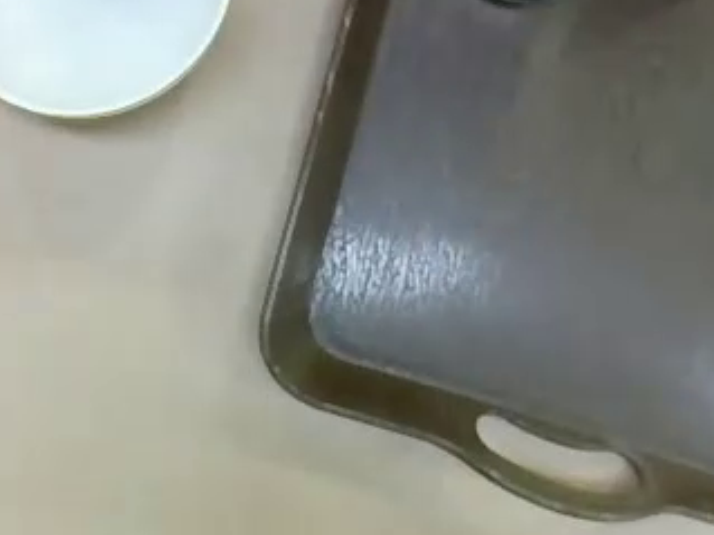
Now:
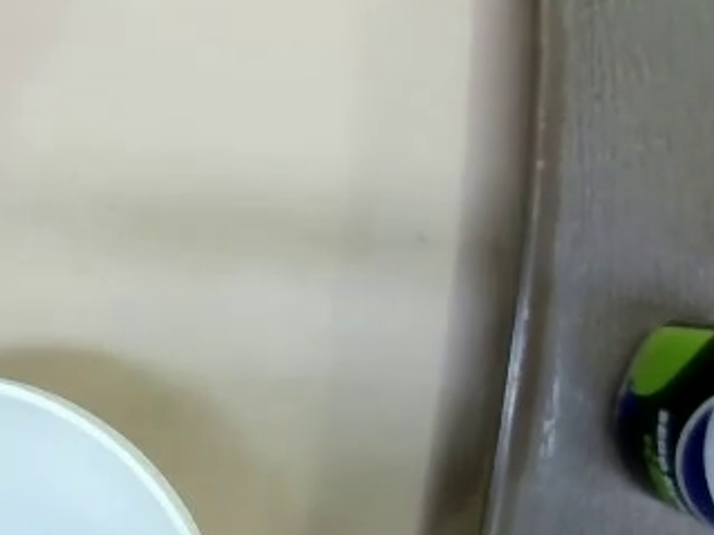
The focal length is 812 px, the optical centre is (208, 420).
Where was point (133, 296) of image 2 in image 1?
out of view
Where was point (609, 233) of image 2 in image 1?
out of view
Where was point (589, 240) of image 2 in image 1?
out of view
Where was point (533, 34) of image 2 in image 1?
out of view
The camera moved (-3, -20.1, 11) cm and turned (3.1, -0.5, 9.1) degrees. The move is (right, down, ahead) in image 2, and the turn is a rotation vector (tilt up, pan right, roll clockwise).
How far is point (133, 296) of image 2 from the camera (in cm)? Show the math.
In image 1: out of view, so can't triangulate
Depth ≈ 20.2 cm
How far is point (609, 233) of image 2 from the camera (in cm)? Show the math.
In image 1: out of view, so can't triangulate
Depth ≈ 19.3 cm
